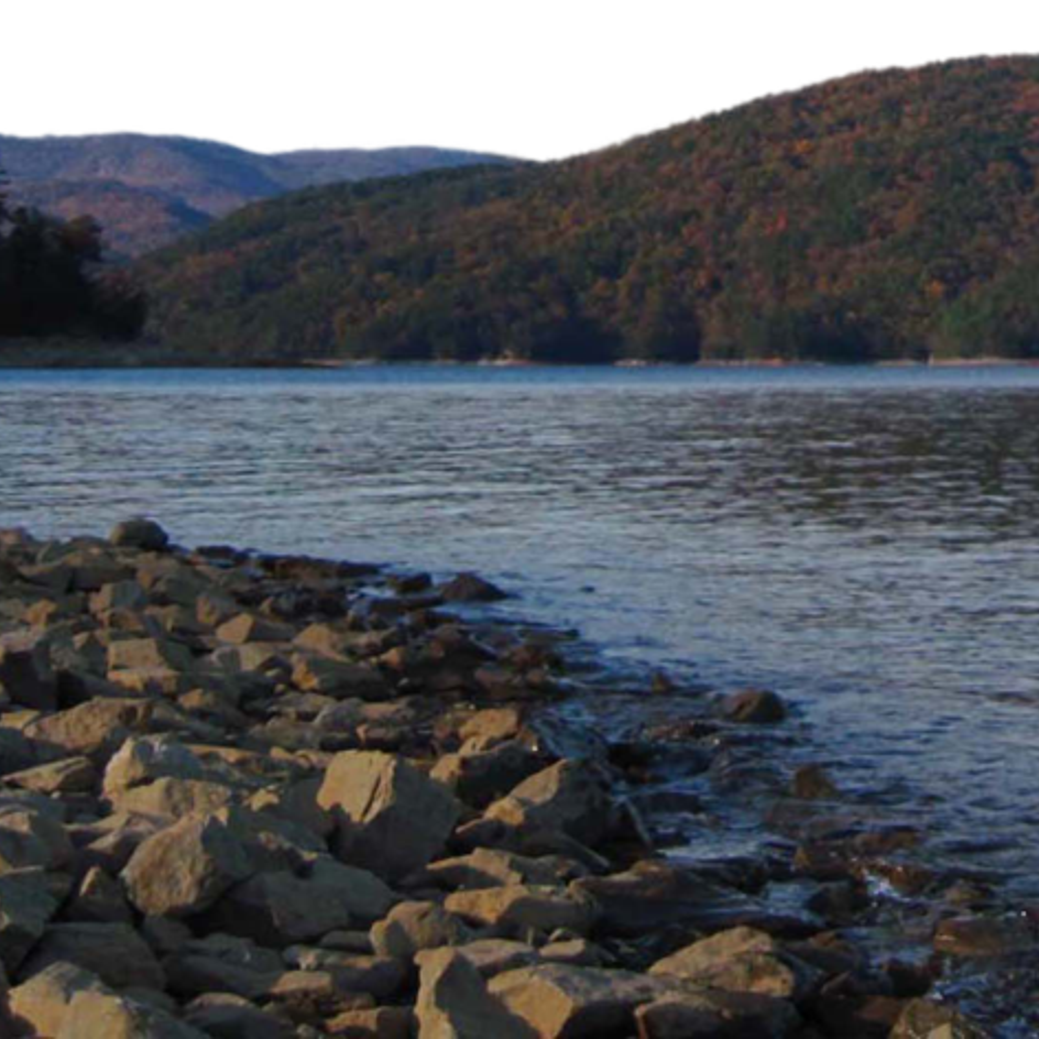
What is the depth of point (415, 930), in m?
7.72
